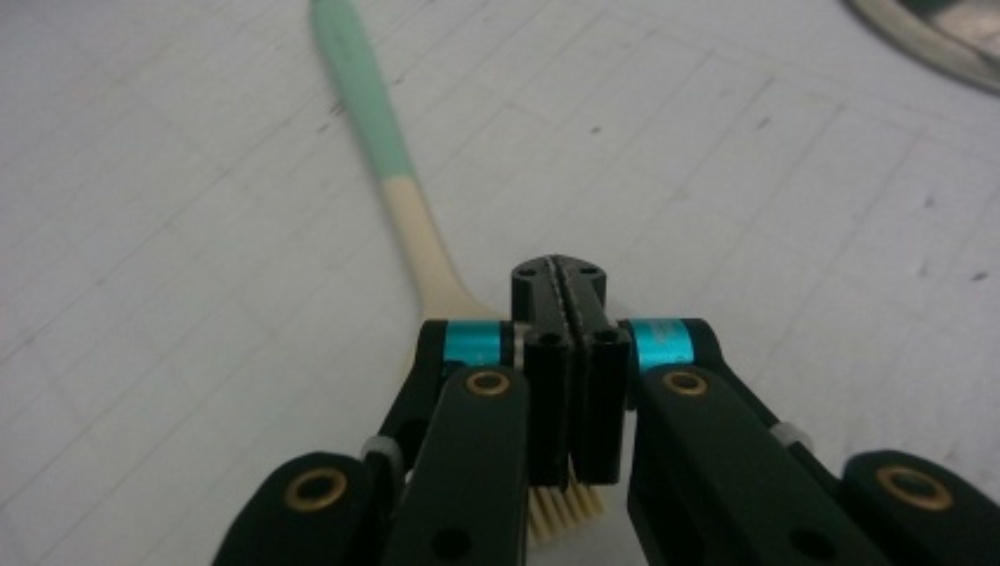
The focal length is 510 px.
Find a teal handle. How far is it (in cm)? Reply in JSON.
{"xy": [345, 48], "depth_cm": 18.1}
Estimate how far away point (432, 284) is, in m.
0.13
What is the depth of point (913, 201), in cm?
12.0
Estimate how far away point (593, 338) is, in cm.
7.6
